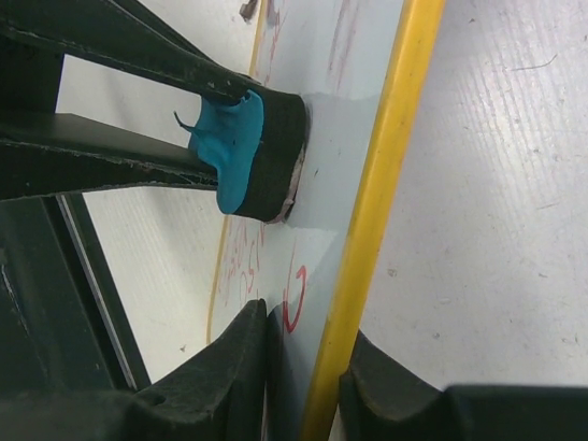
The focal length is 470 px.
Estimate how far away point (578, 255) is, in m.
0.233
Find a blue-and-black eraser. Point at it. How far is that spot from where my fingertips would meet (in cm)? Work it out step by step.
Where the fingertips would meet: at (294, 315), depth: about 14.9 cm
Blue-and-black eraser: at (248, 134), depth: about 12.6 cm
Forward = object depth - fingertip depth = 12.6 - 14.9 = -2.3 cm
Right of the fingertips: about -1.2 cm
Down from the fingertips: about -5.1 cm
Straight-line distance = sqrt(forward^2 + right^2 + down^2) = sqrt((-2.3)^2 + (-1.2)^2 + (-5.1)^2) = 5.7 cm
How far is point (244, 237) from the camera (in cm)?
22.6
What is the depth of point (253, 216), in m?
0.132
